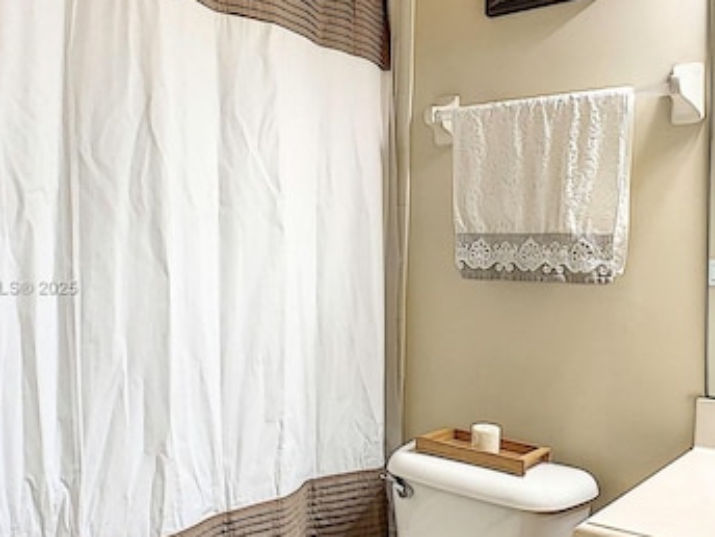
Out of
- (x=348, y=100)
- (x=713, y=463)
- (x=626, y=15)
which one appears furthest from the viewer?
(x=348, y=100)

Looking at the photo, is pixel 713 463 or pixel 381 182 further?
pixel 381 182

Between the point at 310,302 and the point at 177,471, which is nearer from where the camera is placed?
the point at 177,471

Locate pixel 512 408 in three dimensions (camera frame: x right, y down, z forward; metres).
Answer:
(0.38, 0.34, 1.78)

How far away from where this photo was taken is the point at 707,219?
146 centimetres

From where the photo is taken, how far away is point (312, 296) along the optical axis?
1.79m

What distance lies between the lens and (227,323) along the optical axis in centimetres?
161

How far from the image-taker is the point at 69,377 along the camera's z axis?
1.37 metres

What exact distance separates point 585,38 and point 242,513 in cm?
130

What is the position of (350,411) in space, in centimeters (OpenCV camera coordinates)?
(-1, 36, 187)

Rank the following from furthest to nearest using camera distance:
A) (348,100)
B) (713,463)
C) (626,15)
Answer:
1. (348,100)
2. (626,15)
3. (713,463)

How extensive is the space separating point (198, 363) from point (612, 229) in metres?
0.89

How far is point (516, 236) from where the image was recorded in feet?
5.47

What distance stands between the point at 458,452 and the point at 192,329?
623 mm

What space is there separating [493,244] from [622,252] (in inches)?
12.3

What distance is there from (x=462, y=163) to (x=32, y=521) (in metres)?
1.13

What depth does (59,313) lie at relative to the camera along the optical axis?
53.4 inches

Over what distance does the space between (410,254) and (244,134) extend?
1.92 feet

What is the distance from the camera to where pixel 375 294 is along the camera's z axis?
1.92m

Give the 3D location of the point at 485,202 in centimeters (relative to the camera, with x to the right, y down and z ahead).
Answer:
(30, -15, 173)

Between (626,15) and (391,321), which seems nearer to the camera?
(626,15)

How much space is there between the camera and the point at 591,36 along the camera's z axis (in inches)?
64.9

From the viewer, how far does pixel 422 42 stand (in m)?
1.98
